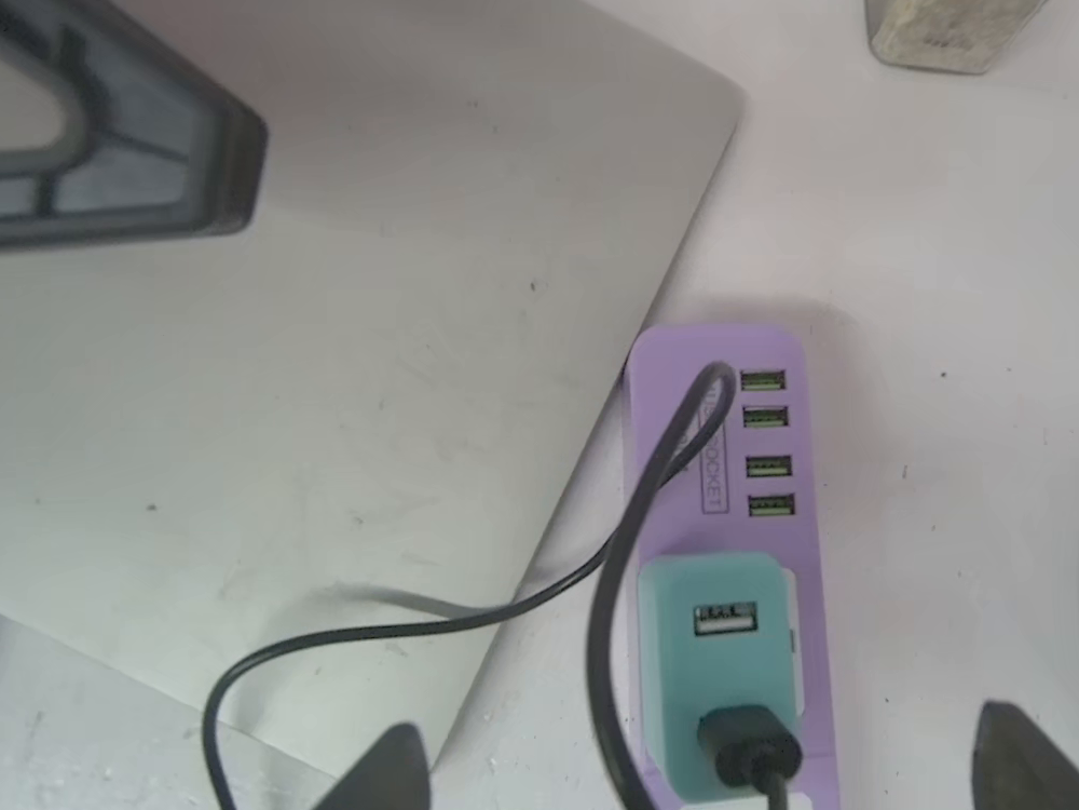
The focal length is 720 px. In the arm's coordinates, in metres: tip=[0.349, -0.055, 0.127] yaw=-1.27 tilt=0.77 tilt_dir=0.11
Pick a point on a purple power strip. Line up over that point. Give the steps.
Purple power strip: at (665, 532)
Going straight down, the gripper lands at: (586, 656)
Offset right in the picture ≈ 0.017 m
Offset up in the picture ≈ 0.030 m
Picture right, in the arm's axes = (cos(yaw), sin(yaw)) = (cos(-1.27), sin(-1.27)) = (0.296, -0.955)
Picture up, in the arm's axes = (-sin(yaw), cos(yaw)) = (0.955, 0.296)
Move = offset right × picture right + offset up × picture up = 0.017 × (0.296, -0.955) + 0.030 × (0.955, 0.296) = (0.034, -0.007) m
Target = tip + move = (0.349, -0.055) + (0.034, -0.007) = (0.383, -0.062) m
Distance to move = √(0.034² + (-0.007)²) = 0.035 m
Already lined up (within 0.02 m)? 0.035 ≥ 0.02, so no
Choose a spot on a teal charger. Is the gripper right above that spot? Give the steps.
Teal charger: at (718, 659)
Going straight down, the gripper lands at: (586, 656)
Offset right in the picture ≈ 0.024 m
Offset up in the picture ≈ 0.004 m
Picture right, in the arm's axes = (cos(yaw), sin(yaw)) = (cos(-1.27), sin(-1.27)) = (0.296, -0.955)
Picture up, in the arm's axes = (-sin(yaw), cos(yaw)) = (0.955, 0.296)
Move = offset right × picture right + offset up × picture up = 0.024 × (0.296, -0.955) + 0.004 × (0.955, 0.296) = (0.011, -0.022) m
Target = tip + move = (0.349, -0.055) + (0.011, -0.022) = (0.360, -0.077) m
Distance to move = √(0.011² + (-0.022)²) = 0.025 m
Lined up (within 0.02 m)? 0.025 ≥ 0.02, so no
